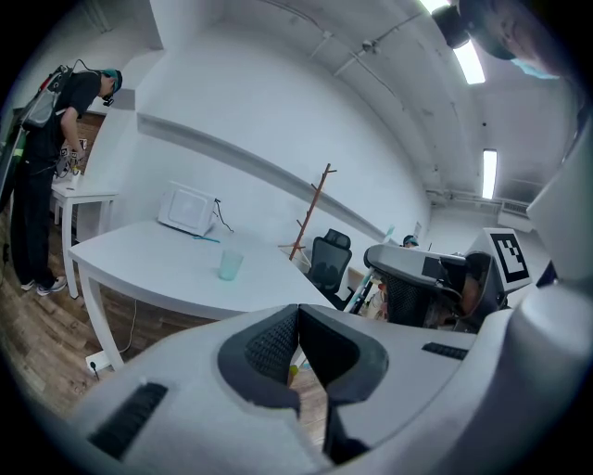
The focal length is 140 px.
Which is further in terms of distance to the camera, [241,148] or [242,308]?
[241,148]

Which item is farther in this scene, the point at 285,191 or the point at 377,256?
the point at 285,191

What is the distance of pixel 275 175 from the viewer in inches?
54.61

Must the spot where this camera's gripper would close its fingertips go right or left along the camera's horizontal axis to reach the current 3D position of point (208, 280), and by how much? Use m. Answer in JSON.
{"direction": "left", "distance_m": 0.304}

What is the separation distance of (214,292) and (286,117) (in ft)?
5.149

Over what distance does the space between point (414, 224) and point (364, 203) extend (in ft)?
6.339

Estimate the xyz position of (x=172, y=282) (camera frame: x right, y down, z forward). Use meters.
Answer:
(-0.359, 0.134, 0.319)

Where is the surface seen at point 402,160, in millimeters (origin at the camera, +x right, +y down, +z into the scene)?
(1935, -1392, 1987)

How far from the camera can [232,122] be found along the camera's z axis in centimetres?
97.4

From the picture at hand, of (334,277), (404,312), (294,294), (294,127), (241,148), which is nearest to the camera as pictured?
(404,312)

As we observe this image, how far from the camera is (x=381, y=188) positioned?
187.2 centimetres

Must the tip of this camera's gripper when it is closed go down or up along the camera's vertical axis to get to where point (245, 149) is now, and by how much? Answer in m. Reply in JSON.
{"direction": "up", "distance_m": 0.825}

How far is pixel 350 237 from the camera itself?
194.6cm

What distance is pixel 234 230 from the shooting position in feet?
4.389

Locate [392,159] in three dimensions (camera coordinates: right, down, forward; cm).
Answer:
(159.2, -128.2, 186.6)

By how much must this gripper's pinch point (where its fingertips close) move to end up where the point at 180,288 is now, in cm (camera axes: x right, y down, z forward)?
(-33.3, 9.4, 20.3)

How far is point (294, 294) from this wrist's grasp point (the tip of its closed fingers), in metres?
0.501

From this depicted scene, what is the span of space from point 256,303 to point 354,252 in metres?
1.933

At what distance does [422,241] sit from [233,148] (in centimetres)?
456.1

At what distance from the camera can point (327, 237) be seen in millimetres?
1575

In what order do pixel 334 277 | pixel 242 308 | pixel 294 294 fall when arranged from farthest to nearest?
pixel 334 277 > pixel 294 294 > pixel 242 308

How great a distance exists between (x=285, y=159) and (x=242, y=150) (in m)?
0.416

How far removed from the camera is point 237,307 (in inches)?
14.18

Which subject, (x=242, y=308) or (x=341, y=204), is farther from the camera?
(x=341, y=204)

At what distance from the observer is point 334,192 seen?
1.546 m

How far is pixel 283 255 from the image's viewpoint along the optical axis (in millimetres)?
1145

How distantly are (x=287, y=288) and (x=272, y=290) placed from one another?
95 millimetres
